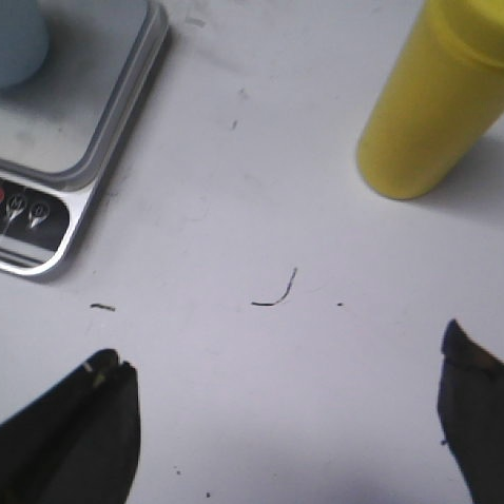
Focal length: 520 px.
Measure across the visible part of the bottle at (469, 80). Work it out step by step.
Real size ≈ 5.6 cm
Endpoints: (413, 28), (502, 111)
Size in pixels = √((502 − 413)² + (111 − 28)²) = 122 px
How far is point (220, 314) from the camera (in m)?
0.321
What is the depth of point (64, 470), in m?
0.082
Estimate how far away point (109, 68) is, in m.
0.325
